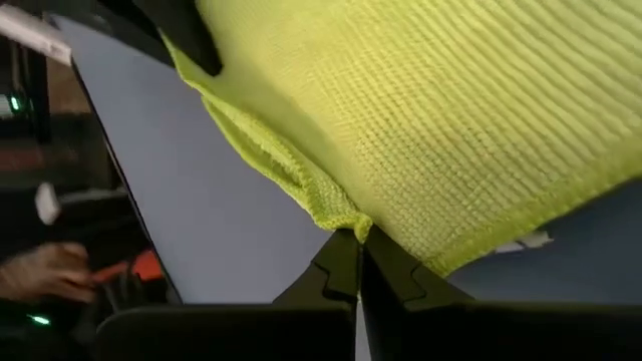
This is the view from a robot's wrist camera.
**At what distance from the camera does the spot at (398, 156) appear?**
9.7 centimeters

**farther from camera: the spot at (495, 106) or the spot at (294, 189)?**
The spot at (294, 189)

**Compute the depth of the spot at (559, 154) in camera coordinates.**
7.8 centimeters

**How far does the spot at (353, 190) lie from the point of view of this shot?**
10.8 centimeters

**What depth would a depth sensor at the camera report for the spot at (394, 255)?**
7.9 centimeters

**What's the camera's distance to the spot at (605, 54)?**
6.9 centimeters

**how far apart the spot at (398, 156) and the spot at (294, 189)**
3.8 centimeters

